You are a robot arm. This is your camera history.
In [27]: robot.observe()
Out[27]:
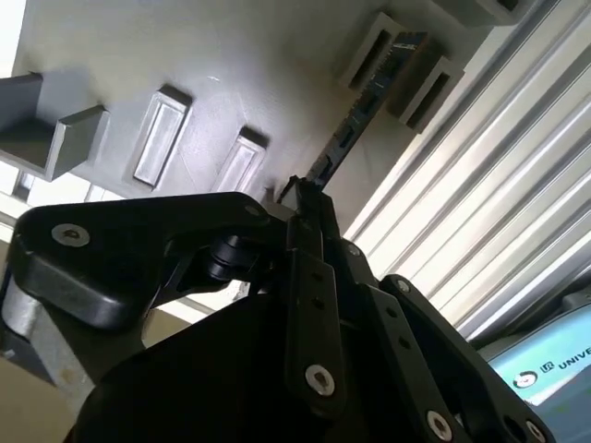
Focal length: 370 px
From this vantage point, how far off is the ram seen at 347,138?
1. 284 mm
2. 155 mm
2

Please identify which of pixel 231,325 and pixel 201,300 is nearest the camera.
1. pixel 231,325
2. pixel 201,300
1

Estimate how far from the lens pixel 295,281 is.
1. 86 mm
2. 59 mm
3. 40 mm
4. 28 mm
1

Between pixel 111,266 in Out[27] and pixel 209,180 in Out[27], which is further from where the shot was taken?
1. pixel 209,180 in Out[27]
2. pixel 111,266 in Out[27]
1

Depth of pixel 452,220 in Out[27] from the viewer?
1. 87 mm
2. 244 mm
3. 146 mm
2

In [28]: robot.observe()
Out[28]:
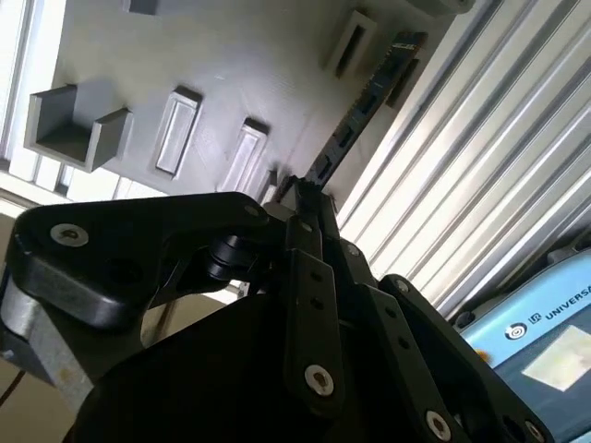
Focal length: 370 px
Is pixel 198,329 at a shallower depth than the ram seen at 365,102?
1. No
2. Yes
2

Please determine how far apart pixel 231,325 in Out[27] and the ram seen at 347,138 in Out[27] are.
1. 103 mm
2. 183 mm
1

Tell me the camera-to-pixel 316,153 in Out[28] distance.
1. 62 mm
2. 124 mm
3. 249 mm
3

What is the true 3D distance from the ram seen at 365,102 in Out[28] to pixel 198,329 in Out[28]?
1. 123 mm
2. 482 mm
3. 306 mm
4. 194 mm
1

